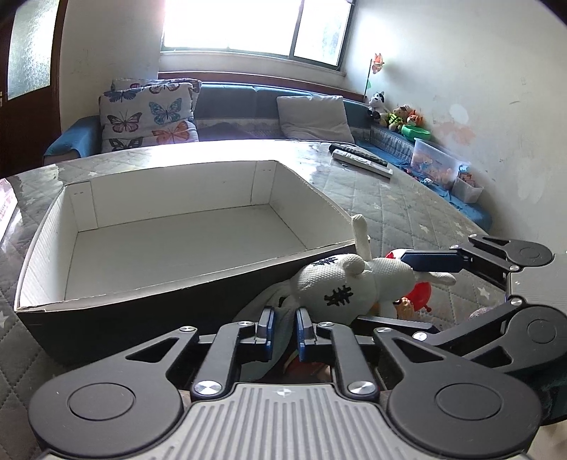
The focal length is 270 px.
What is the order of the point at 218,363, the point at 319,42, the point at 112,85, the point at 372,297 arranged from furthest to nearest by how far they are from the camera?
the point at 319,42 → the point at 112,85 → the point at 372,297 → the point at 218,363

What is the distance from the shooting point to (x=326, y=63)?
7.921 ft

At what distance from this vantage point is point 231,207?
0.348 metres

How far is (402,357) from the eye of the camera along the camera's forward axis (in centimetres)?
7.1

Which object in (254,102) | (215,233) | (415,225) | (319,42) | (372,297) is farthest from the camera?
(319,42)

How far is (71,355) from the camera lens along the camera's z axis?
0.134m

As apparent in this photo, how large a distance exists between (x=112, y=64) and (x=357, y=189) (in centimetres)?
189.8

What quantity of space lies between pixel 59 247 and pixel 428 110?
8.089 ft

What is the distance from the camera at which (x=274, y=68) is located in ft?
7.179

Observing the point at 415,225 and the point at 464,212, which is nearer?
the point at 415,225

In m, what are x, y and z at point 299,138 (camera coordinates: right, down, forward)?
(0.100, -0.807, 1.800)

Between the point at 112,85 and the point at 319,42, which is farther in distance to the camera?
the point at 319,42

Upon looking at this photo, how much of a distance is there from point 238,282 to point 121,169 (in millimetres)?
401

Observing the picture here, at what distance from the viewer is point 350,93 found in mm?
2360

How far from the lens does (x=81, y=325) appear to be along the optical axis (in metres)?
0.123

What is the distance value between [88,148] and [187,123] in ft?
2.034

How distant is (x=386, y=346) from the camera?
8.0 cm

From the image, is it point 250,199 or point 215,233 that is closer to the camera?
point 215,233

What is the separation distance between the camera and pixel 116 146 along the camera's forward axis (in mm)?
1185

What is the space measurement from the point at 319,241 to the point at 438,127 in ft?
7.170

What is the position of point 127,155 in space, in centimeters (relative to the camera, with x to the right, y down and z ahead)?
(-33.4, -20.0, 45.8)

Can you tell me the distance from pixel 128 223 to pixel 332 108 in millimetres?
1965

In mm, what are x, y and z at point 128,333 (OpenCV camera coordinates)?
(-106, 56, 148)
